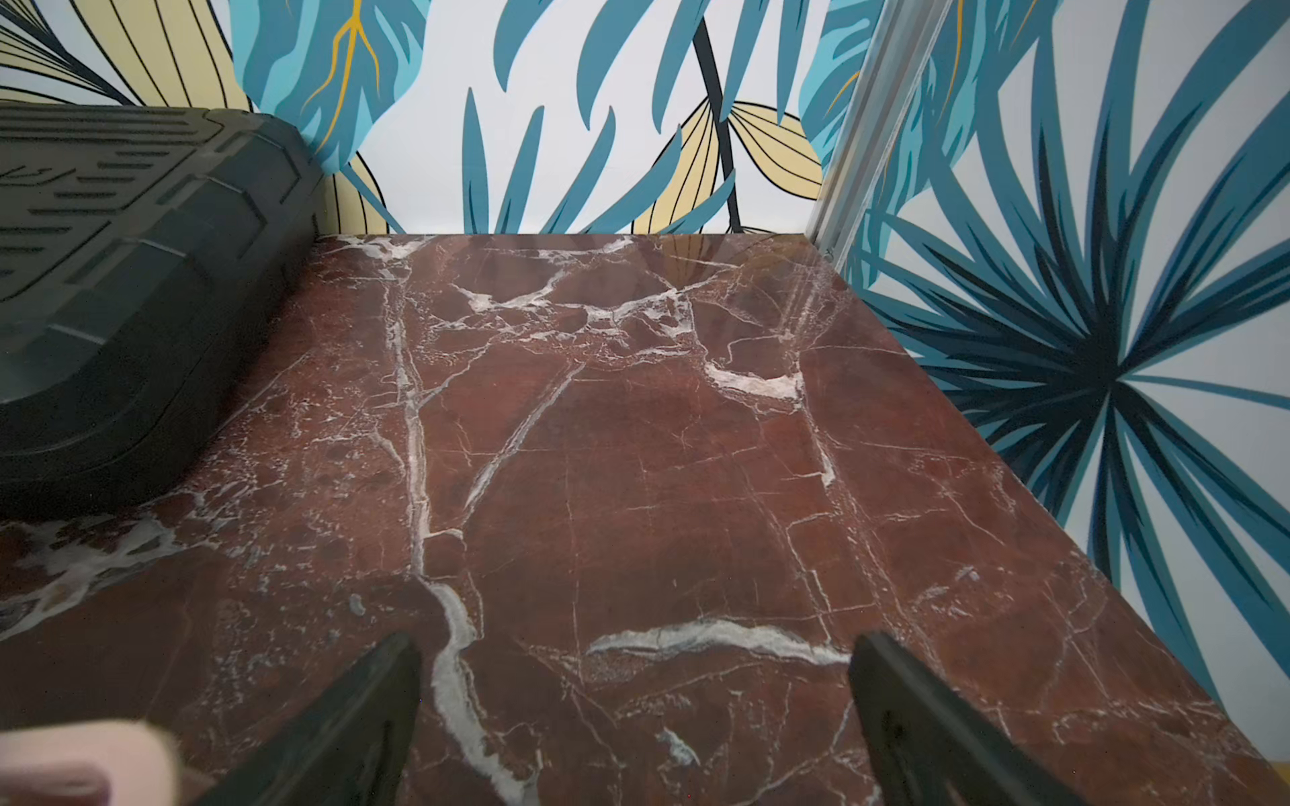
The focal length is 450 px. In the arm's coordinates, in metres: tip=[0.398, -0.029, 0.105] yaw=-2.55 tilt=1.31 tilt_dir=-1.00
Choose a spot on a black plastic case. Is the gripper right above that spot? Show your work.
Black plastic case: pixel (158, 222)
Going straight down, the gripper lands at: (614, 764)
Offset right in the picture ≈ -0.223 m
Offset up in the picture ≈ 0.169 m
Picture right, in the arm's axes = (cos(yaw), sin(yaw)) = (cos(-2.55), sin(-2.55)) = (-0.830, -0.558)
Picture up, in the arm's axes = (-sin(yaw), cos(yaw)) = (0.558, -0.830)
Move = offset right * picture right + offset up * picture up = -0.223 * (-0.830, -0.558) + 0.169 * (0.558, -0.830) = (0.279, -0.016) m
Goal = tip + move = (0.398, -0.029) + (0.279, -0.016) = (0.677, -0.045) m
Distance to move = sqrt(0.279^2 + (-0.016)^2) = 0.279 m
Lined up (within 0.02 m)? 0.279 >= 0.02, so no
